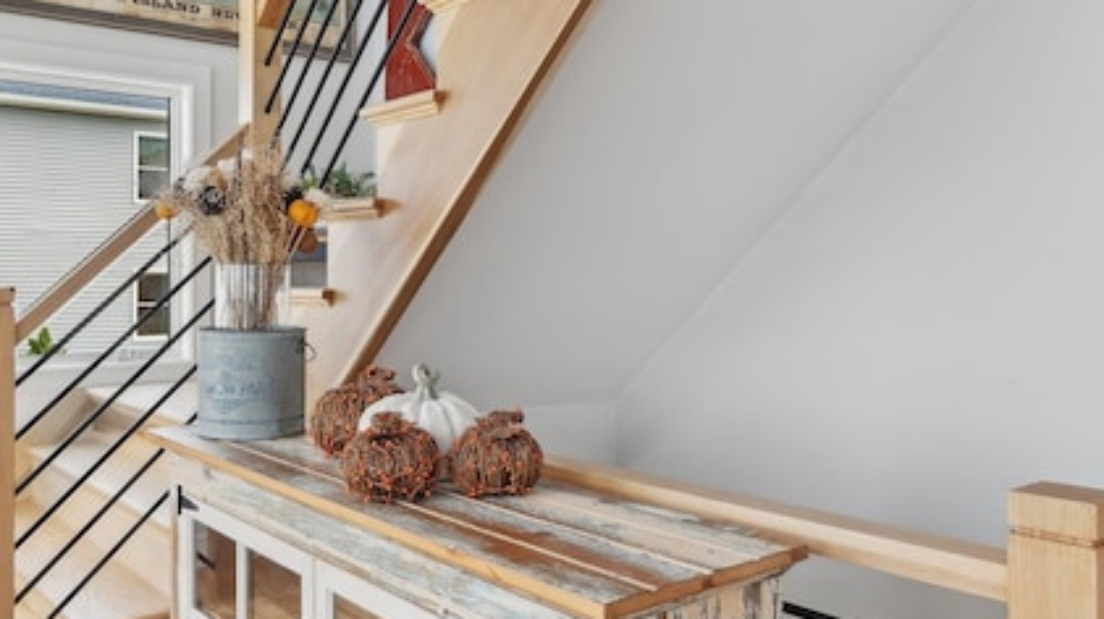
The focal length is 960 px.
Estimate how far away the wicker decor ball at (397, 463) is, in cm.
135.4
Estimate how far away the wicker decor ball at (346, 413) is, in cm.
164.6
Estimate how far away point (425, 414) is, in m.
1.490
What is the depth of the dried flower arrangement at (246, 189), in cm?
178.3
